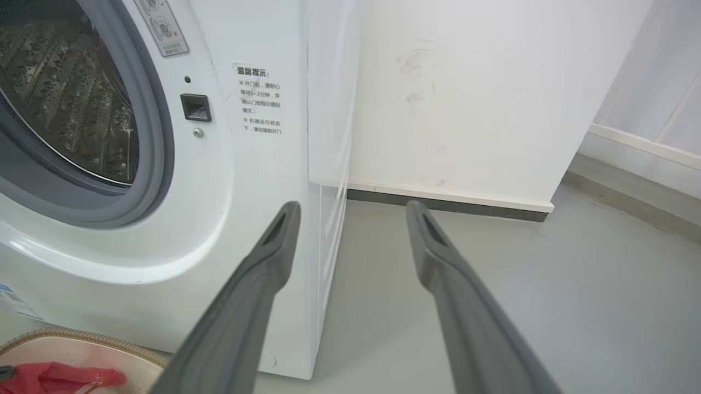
Prompt: Determine the physical width of the printed notice at (259, 89). Measure in cm. Round it. Digits only.
Response: 3

Prompt: The basket or the large white front-loading washing machine: which one is farther away from the camera?
Response: basket

Prompt: Estimate the camera's range to the dark baseboard at (356, 195). Measure in cm. Round it. Digits only.
Response: 98

